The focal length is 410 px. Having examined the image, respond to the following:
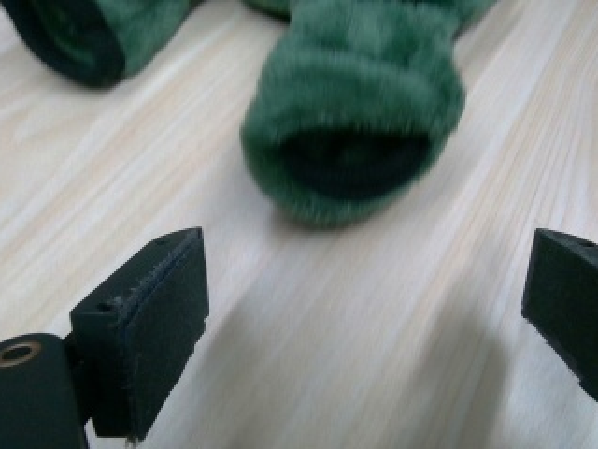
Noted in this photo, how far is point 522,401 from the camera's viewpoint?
0.10 meters

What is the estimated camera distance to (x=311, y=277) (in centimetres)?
11.8

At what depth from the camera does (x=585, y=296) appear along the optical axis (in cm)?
7.0

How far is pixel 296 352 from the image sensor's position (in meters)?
0.11

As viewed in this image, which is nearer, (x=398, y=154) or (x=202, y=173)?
(x=398, y=154)

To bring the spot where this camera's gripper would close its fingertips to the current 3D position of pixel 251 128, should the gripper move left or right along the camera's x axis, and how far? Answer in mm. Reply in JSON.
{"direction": "left", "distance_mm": 31}

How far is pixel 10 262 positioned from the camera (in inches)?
4.98

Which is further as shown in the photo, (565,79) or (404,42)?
(565,79)

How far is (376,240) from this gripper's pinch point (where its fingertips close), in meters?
0.01

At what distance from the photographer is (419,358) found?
10.5 cm

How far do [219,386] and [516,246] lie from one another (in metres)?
0.09

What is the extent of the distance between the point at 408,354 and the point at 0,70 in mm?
182

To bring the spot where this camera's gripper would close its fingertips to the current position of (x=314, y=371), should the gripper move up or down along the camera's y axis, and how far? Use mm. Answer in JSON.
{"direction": "down", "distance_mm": 31}

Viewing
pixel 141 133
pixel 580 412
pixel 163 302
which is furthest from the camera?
pixel 141 133

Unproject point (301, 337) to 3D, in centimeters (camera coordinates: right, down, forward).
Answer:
(0.1, 3.1, 11.0)

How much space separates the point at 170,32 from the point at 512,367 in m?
0.17

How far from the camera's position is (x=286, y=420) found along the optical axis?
10.1 centimetres

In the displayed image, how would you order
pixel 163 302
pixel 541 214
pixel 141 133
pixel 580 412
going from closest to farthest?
pixel 163 302 → pixel 580 412 → pixel 541 214 → pixel 141 133

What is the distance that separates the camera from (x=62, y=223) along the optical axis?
13.2 cm

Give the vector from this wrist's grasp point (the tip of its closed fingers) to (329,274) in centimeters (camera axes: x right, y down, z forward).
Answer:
(-1.0, 0.7, 0.6)

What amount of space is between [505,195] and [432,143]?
0.04 m

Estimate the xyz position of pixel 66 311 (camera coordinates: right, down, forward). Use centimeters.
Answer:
(-6.5, 2.4, 11.8)

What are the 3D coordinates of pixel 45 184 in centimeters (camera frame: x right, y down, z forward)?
(-8.2, -1.3, 13.9)

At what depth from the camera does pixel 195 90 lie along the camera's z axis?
0.15 m

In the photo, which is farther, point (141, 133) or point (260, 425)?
point (141, 133)

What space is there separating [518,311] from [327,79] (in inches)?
3.21

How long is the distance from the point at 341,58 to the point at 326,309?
6.7 centimetres
